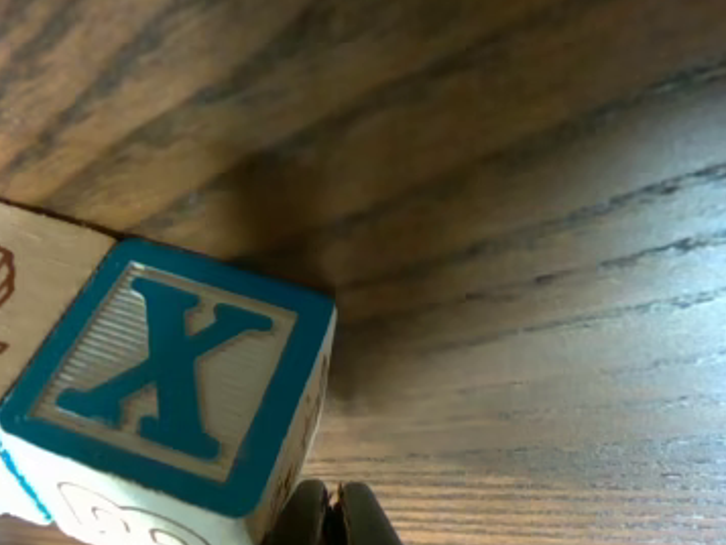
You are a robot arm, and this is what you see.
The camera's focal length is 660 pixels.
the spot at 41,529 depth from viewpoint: 9 inches
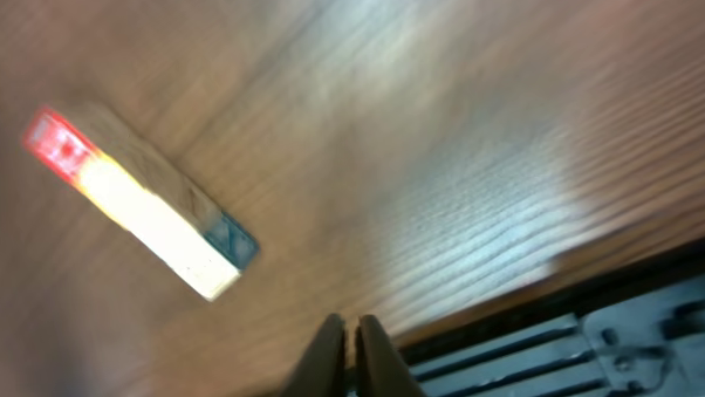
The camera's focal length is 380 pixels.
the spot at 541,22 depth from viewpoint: 6 inches
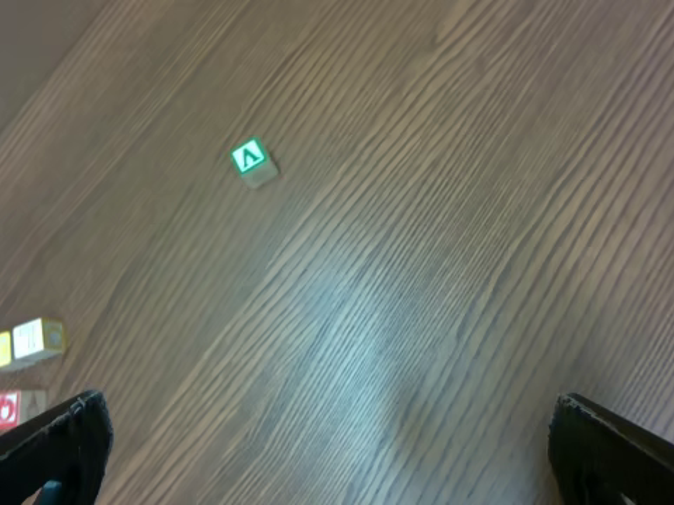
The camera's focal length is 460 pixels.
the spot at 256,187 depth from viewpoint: 17 inches
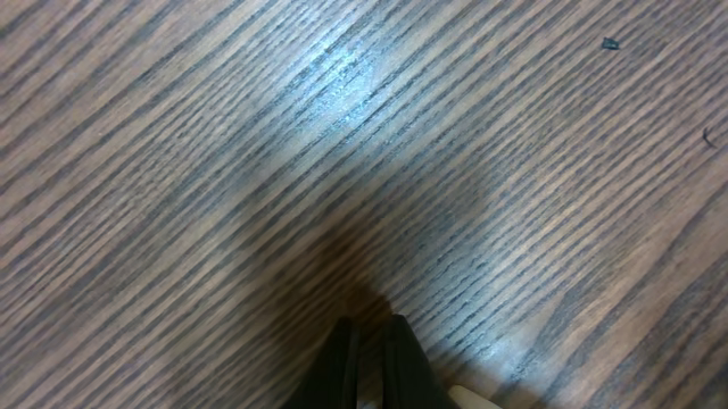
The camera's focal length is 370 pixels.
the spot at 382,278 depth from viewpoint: 4 inches
